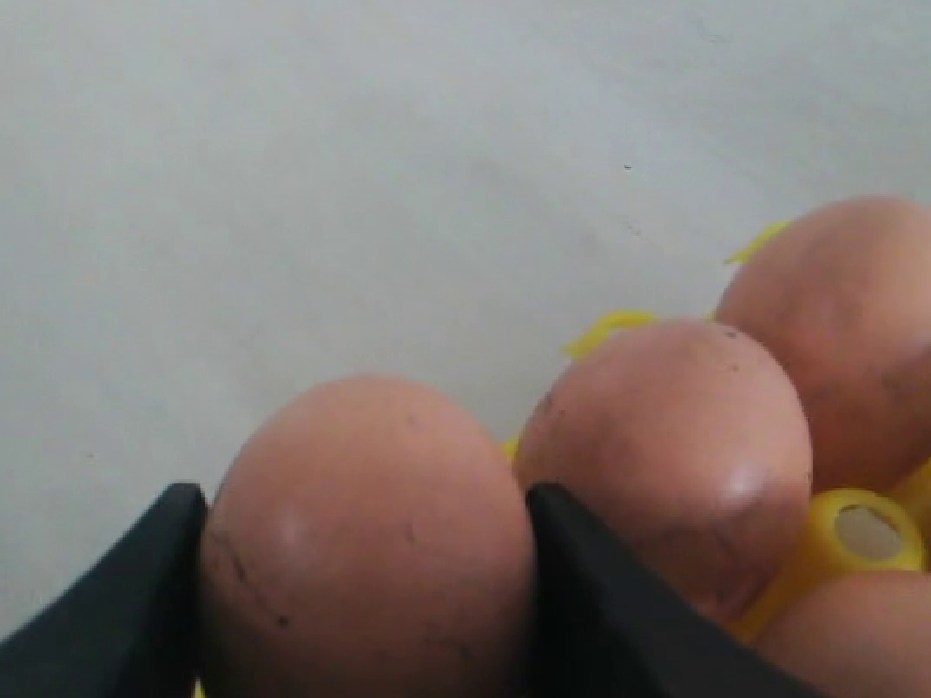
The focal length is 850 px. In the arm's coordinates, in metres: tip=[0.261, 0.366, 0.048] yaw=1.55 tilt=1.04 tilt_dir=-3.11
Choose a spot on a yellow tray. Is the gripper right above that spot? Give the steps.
Yellow tray: at (825, 549)
Spot straight below the gripper: (369, 545)
Gap right in the image: about 0.064 m
Gap up in the image: about 0.000 m
Image right, in the arm's axes = (cos(yaw), sin(yaw)) = (cos(1.55), sin(1.55)) = (0.021, 1.000)
Image up, in the arm's axes = (-sin(yaw), cos(yaw)) = (-1.000, 0.021)
Move = gap right * image right + gap up * image up = 0.064 * (0.021, 1.000) + 0.000 * (-1.000, 0.021) = (0.001, 0.064) m
New position = tip + move = (0.261, 0.366) + (0.001, 0.064) = (0.262, 0.430) m
Distance to move = sqrt(0.001^2 + 0.064^2) = 0.064 m
Lined up (within 0.02 m)? 0.064 >= 0.02, so no
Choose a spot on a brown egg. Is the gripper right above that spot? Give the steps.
Brown egg: at (367, 589)
Spot straight below the gripper: (369, 545)
Gap right in the image: about 0.001 m
Gap up in the image: about -0.018 m
Image right, in the arm's axes = (cos(yaw), sin(yaw)) = (cos(1.55), sin(1.55)) = (0.021, 1.000)
Image up, in the arm's axes = (-sin(yaw), cos(yaw)) = (-1.000, 0.021)
Move = gap right * image right + gap up * image up = 0.001 * (0.021, 1.000) + (-0.018) * (-1.000, 0.021) = (0.018, 0.001) m
New position = tip + move = (0.261, 0.366) + (0.018, 0.001) = (0.279, 0.367) m
Distance to move = sqrt(0.018^2 + 0.001^2) = 0.018 m
Lined up (within 0.02 m)? 0.018 < 0.02, so yes
